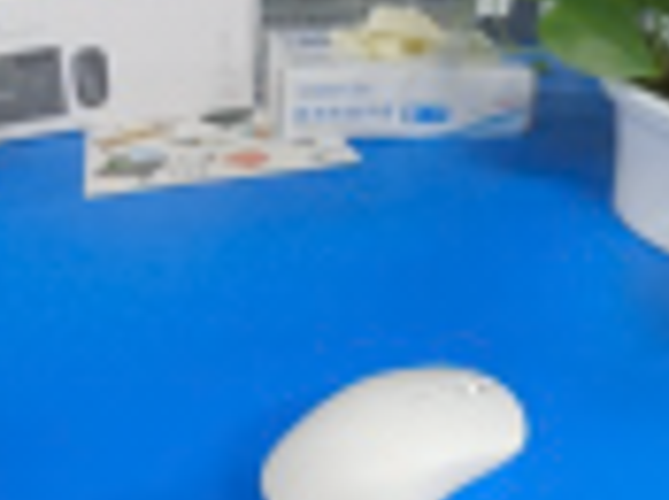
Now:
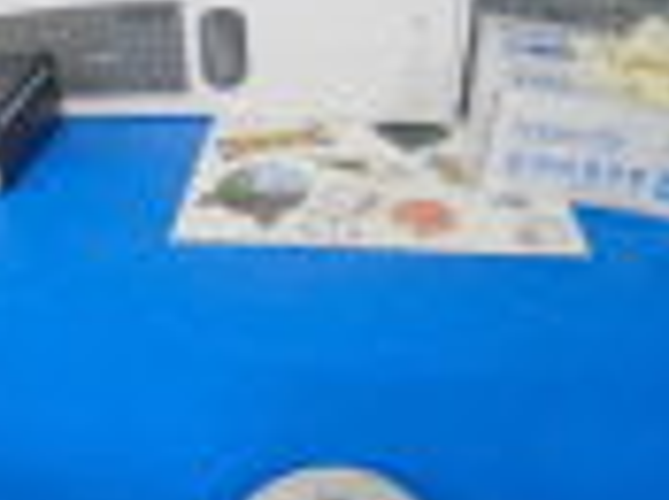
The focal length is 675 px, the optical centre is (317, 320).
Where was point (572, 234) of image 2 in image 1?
[349, 154]
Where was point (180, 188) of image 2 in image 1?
[78, 172]
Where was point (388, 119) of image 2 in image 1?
[209, 110]
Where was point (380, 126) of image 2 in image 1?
[205, 117]
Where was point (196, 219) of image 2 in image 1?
[97, 184]
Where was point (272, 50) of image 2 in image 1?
[125, 74]
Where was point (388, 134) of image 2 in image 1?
[210, 121]
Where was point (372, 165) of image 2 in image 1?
[205, 140]
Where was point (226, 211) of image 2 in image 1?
[117, 177]
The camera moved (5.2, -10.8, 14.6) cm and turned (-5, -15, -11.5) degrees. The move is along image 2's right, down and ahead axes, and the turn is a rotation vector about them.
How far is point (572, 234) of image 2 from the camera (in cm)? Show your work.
Match in image 1: (349, 154)
Lens distortion: too large to triangulate
Depth ≈ 32.9 cm
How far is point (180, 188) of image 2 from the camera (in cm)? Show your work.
Match in image 1: (78, 172)
Lens distortion: too large to triangulate
Depth ≈ 36.0 cm
